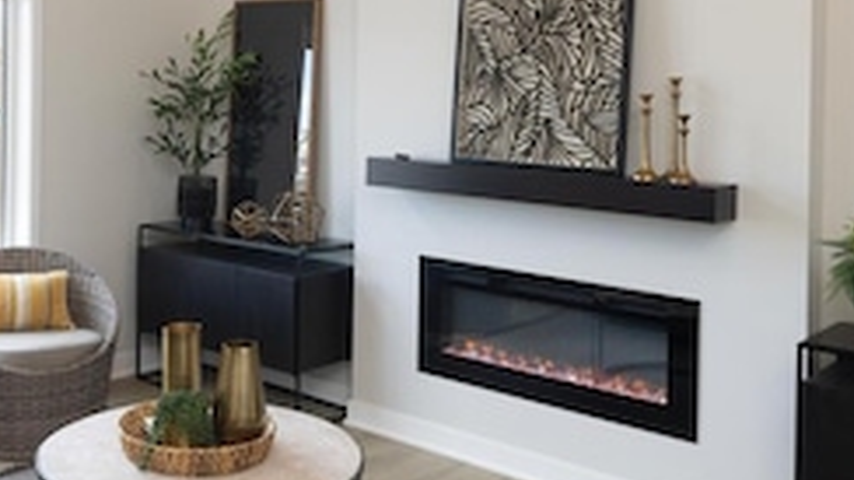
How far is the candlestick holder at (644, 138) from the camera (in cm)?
368.3
